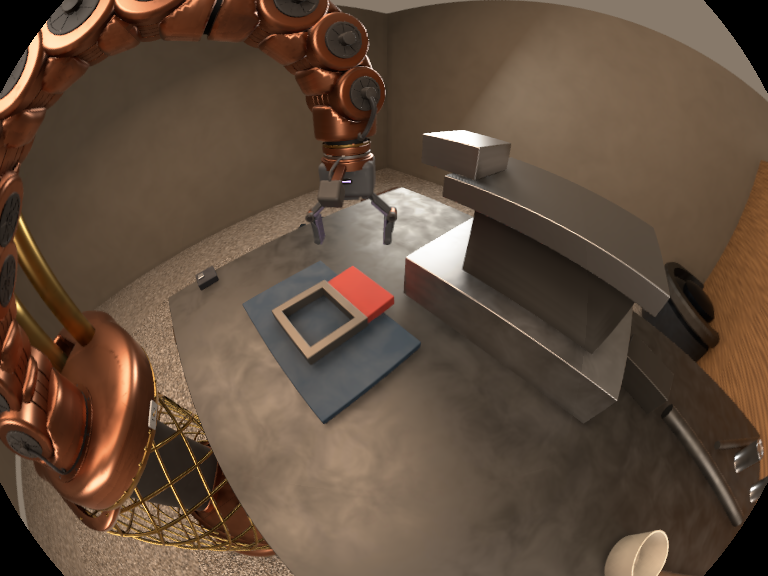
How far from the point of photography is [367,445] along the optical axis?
305 mm

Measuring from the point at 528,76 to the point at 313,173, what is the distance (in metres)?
2.641

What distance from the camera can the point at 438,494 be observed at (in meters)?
0.252

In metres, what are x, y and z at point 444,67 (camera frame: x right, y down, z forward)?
(0.678, -2.472, 2.113)

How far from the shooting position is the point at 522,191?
313 mm

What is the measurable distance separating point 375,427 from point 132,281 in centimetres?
307.2

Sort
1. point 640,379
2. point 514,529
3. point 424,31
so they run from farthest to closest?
point 424,31, point 640,379, point 514,529

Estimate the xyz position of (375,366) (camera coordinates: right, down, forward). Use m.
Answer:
(-0.013, 0.119, 0.381)

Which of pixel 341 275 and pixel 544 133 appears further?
pixel 544 133

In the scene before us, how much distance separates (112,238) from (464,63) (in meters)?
4.005

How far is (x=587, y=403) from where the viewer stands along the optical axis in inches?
10.86

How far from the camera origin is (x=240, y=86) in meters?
1.700

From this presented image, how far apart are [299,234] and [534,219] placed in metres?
0.590

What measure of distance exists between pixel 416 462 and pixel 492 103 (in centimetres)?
294.6

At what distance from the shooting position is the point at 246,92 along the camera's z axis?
1782mm

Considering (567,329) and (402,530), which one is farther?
(567,329)

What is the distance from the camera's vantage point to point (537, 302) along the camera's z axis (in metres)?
0.336

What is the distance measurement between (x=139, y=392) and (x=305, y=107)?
3038 millimetres

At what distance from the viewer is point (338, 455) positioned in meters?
0.293

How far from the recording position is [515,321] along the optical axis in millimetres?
344

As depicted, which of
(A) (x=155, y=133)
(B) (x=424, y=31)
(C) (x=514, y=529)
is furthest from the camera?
(B) (x=424, y=31)

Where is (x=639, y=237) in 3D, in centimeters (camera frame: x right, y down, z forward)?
(38.3, -7.6, 24.8)

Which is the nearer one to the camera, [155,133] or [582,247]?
[582,247]
